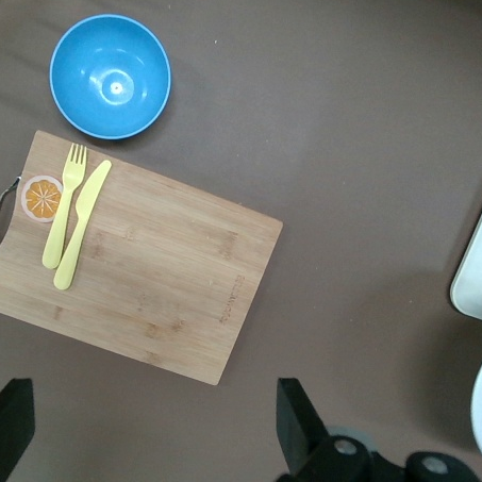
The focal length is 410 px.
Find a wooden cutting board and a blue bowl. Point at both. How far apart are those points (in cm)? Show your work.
Wooden cutting board: pixel (175, 255), depth: about 52.9 cm
Blue bowl: pixel (111, 75), depth: about 50.0 cm
Offset in the image plane: about 23.4 cm
Depth offset = 52.9 - 50.0 = 2.9 cm
Total distance = sqrt(offset in the image plane^2 + depth offset^2) = sqrt(23.4^2 + 2.9^2) = 23.6 cm
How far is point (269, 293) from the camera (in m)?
0.555
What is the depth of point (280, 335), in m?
0.564
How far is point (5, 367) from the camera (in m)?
0.555
